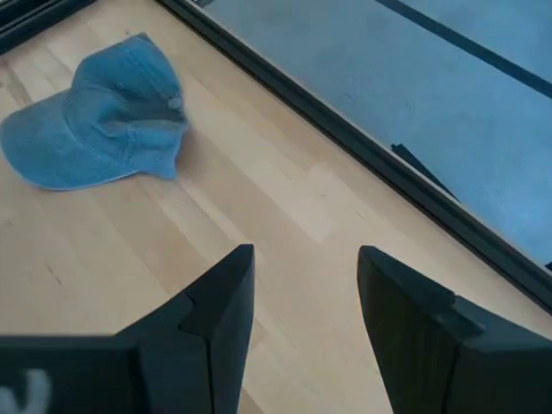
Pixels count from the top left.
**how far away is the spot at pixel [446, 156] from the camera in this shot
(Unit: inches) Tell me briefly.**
It's about 56.0 inches away.

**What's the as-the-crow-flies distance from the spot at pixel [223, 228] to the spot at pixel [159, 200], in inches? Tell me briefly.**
They're about 3.1 inches apart.

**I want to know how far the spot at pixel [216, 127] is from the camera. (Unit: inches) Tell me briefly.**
Approximately 17.5 inches.

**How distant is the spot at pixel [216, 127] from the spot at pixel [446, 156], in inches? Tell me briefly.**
48.0 inches or so.

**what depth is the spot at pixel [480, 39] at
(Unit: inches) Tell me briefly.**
The spot at pixel [480, 39] sits about 66.7 inches away.

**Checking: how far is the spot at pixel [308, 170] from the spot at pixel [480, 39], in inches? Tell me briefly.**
approx 67.8 inches

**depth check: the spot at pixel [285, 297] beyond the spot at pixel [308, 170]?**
No

